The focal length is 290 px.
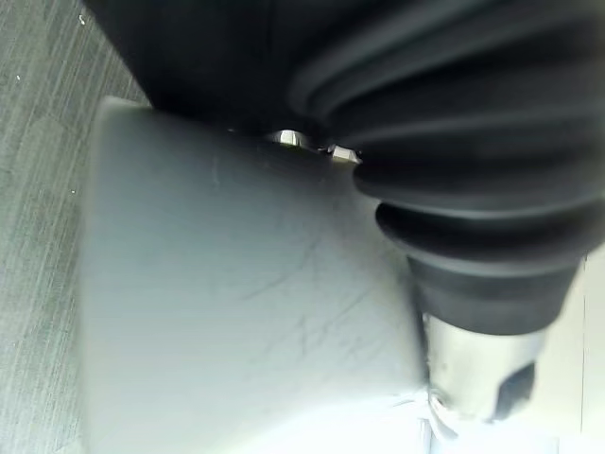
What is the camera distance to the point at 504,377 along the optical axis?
7.1 cm

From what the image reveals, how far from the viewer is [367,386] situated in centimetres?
7.6

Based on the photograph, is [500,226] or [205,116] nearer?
[500,226]

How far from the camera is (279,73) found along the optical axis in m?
0.063

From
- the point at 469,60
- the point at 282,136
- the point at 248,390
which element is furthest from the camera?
the point at 282,136

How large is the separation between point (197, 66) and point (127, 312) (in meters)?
0.056

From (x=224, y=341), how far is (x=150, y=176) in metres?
0.042

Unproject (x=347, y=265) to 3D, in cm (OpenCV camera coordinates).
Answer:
(0.9, 0.8, 7.6)

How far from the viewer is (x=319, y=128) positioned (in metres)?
0.083

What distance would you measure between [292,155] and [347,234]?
0.026 meters

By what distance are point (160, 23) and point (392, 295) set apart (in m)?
0.080

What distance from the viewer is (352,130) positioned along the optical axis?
65 millimetres

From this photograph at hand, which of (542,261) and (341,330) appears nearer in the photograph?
(542,261)

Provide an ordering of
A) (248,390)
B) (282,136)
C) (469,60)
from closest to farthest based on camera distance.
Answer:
(469,60) → (248,390) → (282,136)

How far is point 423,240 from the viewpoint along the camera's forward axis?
0.201 ft

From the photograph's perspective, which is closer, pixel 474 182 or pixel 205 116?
pixel 474 182

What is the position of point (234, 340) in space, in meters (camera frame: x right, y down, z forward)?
(-0.018, 0.024, 0.065)

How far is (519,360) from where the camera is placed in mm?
62

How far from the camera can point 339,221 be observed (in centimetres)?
7.8

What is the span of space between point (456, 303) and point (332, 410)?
1.64 inches

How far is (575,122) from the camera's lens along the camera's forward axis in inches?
1.66

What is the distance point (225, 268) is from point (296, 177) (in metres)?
0.030

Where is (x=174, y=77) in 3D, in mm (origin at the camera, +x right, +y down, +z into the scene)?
(-33, -38, 69)
